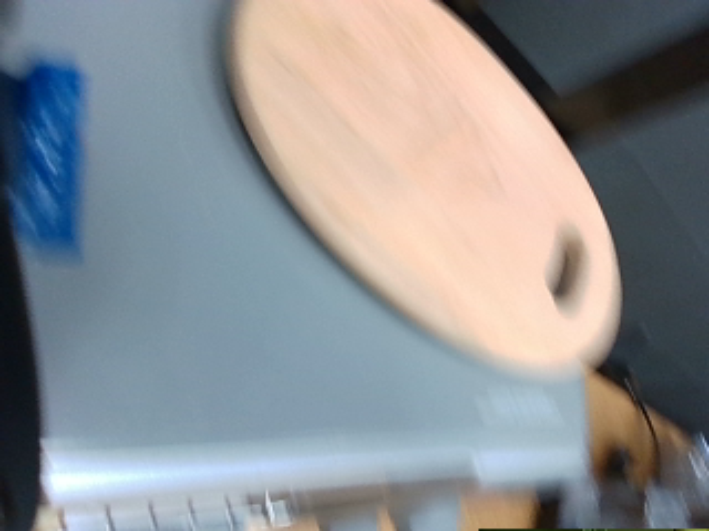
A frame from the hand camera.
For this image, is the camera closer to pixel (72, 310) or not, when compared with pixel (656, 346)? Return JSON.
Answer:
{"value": true}
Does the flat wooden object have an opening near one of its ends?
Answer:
Yes, it does.
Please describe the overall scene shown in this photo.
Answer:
The photo is blurred and tilted, showing a rounded, light wooden board with a slot near one end on a smooth grey surface. A blue object lies near the left edge, and a shiny pale edge runs along the lower part of the grey surface. The area at the upper right is dark, while the bottom and lower right contain indistinct clutter.
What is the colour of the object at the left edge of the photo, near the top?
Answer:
Bright blue
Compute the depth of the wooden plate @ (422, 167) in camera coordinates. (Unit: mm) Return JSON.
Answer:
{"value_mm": 246}
